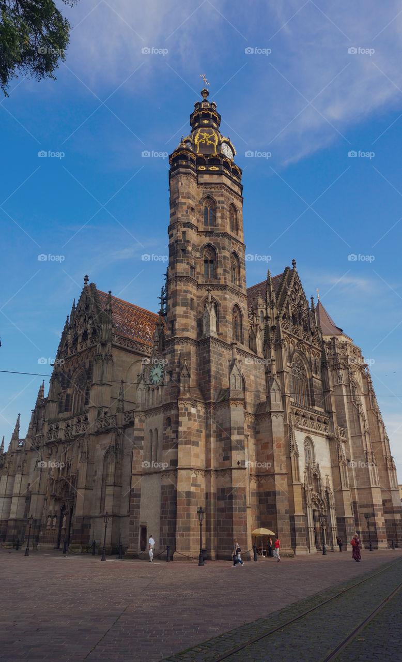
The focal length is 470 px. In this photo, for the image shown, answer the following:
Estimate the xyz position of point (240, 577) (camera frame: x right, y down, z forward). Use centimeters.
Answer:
(153, 954, 1827)

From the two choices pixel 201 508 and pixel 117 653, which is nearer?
pixel 117 653

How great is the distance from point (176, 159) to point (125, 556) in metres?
29.3

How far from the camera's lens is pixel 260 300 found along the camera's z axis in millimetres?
39938

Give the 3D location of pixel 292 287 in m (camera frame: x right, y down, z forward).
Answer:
(8.63, -4.08, 44.72)

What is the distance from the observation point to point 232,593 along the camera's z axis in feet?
45.5

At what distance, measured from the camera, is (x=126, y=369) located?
43031mm

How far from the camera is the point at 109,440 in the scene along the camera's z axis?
37.2m

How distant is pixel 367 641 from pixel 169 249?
30.3 m

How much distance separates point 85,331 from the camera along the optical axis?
1817 inches

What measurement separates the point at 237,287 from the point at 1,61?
25.1 meters

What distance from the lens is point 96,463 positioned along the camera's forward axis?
1503 inches

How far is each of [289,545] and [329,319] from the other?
37.3 meters

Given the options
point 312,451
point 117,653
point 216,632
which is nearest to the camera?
point 117,653

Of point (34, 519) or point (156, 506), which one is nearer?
point (156, 506)

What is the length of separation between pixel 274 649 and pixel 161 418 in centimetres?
2375

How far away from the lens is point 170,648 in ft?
25.9

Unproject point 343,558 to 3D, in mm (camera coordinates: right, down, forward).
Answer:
(8463, 13532, 28094)

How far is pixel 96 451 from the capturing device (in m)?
38.5

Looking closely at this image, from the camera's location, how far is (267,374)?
3647 cm

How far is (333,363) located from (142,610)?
38821mm

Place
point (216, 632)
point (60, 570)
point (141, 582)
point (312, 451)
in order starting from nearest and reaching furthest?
point (216, 632), point (141, 582), point (60, 570), point (312, 451)

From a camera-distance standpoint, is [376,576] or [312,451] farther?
[312,451]
